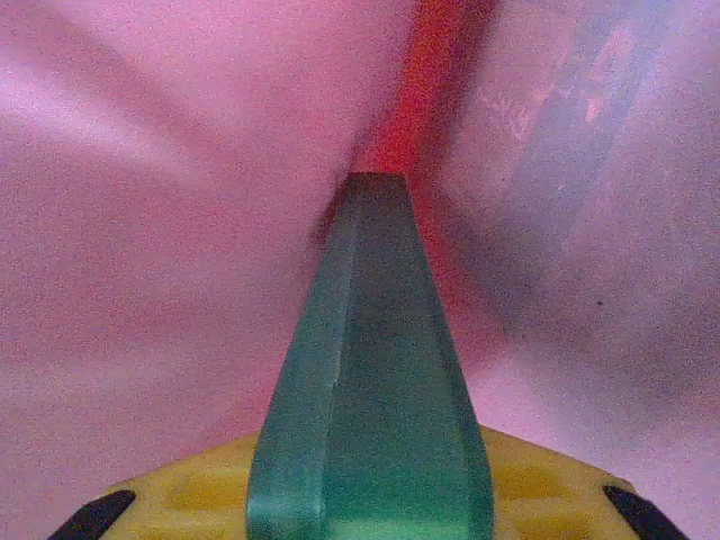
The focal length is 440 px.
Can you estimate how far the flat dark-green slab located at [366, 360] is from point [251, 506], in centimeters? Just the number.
2.4

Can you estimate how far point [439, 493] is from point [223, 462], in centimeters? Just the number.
4.0

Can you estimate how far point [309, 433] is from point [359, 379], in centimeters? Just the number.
1.0

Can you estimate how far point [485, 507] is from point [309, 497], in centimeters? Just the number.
1.9

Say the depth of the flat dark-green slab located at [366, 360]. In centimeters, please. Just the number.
6.3

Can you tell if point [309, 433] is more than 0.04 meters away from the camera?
yep

